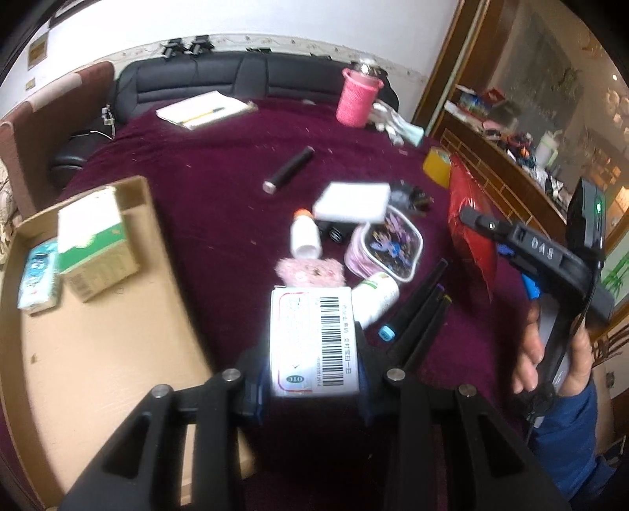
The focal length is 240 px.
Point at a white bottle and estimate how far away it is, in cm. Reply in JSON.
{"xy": [304, 231], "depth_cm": 23.0}
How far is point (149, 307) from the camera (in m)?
0.168
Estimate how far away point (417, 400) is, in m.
0.063
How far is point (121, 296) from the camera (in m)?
0.162
